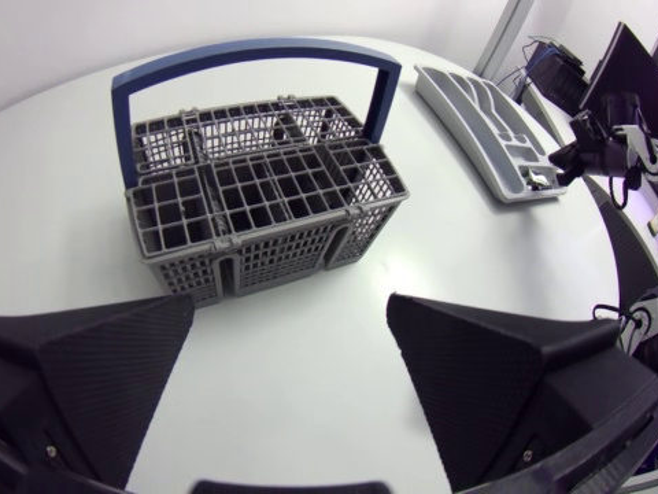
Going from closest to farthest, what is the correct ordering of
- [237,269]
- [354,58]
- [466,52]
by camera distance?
[354,58] < [237,269] < [466,52]

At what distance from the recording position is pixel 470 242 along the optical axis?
420 millimetres

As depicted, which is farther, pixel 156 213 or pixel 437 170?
pixel 437 170

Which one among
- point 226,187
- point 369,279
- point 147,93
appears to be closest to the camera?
point 226,187

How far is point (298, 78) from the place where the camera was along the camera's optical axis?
527 mm

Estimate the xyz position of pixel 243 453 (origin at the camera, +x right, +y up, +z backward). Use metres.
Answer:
(-0.069, -0.186, -0.225)

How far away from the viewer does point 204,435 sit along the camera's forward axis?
22.4 centimetres

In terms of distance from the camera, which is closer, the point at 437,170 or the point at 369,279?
the point at 369,279

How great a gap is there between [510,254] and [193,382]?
461mm

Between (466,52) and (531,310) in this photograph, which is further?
(466,52)

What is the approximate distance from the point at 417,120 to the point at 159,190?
1.642 feet

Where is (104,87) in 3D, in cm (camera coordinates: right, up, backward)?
(-40.6, 29.2, -40.5)

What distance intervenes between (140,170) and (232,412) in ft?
0.722

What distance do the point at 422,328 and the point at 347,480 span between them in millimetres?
245

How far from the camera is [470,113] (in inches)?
22.17

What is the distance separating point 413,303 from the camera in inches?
3.68

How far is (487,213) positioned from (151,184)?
47.4 cm

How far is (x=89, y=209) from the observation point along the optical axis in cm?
29.4

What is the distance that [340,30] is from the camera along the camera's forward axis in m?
0.708

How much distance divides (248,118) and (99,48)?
1.592 feet

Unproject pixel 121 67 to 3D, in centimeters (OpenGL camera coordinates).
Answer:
(-40.8, 35.8, -44.3)

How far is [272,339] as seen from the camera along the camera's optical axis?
287 millimetres

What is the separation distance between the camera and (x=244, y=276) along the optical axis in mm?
263
